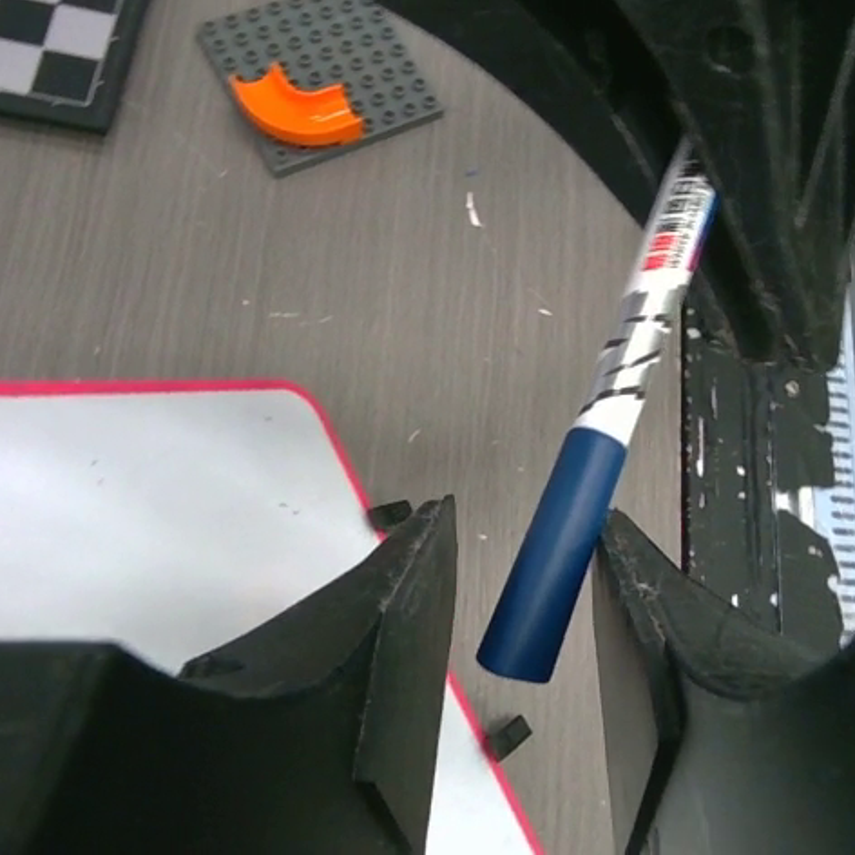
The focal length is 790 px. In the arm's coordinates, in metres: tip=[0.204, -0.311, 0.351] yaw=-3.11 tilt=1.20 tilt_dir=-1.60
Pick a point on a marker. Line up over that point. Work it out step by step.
Marker: at (613, 412)
Where the gripper would land: (519, 518)
Error right in the image ~ 0.012 m
Error up in the image ~ 0.015 m
Image right, in the arm's axes = (cos(yaw), sin(yaw)) = (cos(-3.11), sin(-3.11)) = (-1.000, -0.032)
Image up, in the arm's axes = (-sin(yaw), cos(yaw)) = (0.032, -1.000)
Move = error right * image right + error up * image up = 0.012 * (-1.000, -0.032) + 0.015 * (0.032, -1.000) = (-0.012, -0.015) m
New position = tip + move = (0.204, -0.311) + (-0.012, -0.015) = (0.192, -0.326) m
Distance to move = sqrt((-0.012)**2 + (-0.015)**2) = 0.019 m
Lined up to begin with (within 0.02 m)? 0.019 < 0.02, so yes
